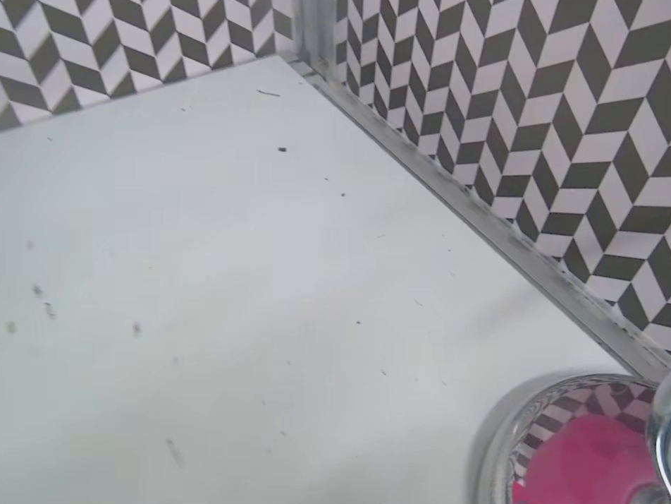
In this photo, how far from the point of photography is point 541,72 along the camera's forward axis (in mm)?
376

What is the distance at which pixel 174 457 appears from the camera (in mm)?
231

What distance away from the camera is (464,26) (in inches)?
16.69

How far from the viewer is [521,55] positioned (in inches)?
15.22

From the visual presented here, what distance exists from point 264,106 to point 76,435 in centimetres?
35.3

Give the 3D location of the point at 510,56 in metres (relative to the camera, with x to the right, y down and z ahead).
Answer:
(0.135, -0.139, 0.394)

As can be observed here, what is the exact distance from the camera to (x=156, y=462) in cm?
22.9

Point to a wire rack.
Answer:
(534,456)

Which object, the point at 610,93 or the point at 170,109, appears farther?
the point at 170,109

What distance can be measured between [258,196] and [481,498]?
0.877ft

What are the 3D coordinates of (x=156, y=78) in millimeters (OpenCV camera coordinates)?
(-195, -172, 523)

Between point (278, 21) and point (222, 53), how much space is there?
7.8 cm

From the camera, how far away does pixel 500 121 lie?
1.374 feet

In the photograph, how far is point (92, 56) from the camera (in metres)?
0.47

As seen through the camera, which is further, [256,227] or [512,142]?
[512,142]

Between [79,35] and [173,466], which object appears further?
[79,35]

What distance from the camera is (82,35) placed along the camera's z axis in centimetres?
46.2

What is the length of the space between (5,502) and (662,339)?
1.370 feet
